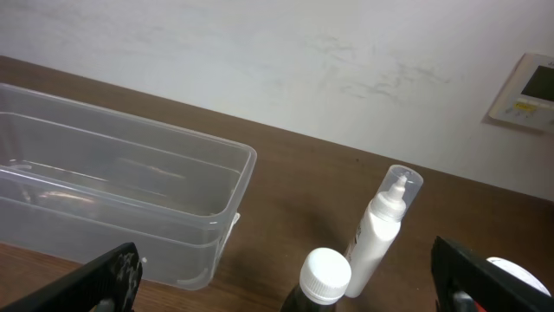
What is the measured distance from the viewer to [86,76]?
65.0 centimetres

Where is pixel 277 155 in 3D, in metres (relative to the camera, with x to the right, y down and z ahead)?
(0.005, 0.001, 0.518)

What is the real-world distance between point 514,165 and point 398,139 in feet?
0.805

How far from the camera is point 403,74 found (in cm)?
53.9

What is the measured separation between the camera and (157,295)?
0.817ft

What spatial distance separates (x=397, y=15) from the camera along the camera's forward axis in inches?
19.50

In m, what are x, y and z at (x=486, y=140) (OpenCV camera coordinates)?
(0.434, -0.029, 0.571)

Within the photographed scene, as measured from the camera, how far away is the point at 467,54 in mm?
506

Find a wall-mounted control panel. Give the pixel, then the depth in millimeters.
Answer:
(524, 93), 519 millimeters

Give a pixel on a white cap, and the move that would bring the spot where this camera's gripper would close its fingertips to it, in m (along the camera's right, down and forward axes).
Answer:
(320, 282), offset (0.027, 0.039, 0.068)

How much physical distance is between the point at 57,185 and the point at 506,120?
2.327 feet

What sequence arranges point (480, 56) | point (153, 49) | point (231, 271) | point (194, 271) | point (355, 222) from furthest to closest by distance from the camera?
point (153, 49), point (480, 56), point (355, 222), point (231, 271), point (194, 271)

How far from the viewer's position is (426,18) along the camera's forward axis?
0.490 metres

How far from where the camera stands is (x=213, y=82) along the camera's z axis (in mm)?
609

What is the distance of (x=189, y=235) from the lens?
0.215 meters

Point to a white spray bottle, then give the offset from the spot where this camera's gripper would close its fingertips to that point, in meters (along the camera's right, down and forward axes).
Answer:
(381,220), offset (0.093, 0.022, 0.147)

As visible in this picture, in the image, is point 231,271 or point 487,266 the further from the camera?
point 231,271

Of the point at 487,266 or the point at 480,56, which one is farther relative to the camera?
the point at 480,56

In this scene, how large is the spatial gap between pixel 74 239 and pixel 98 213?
52 millimetres

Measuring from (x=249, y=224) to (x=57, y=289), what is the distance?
29.4cm
